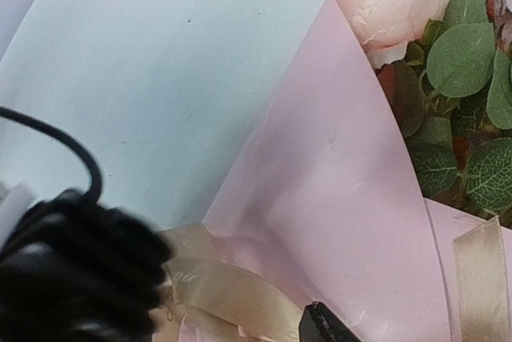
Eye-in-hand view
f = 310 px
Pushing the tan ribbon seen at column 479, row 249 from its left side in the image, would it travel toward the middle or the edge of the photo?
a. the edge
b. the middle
a

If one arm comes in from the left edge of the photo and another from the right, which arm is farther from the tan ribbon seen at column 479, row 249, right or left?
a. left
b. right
a

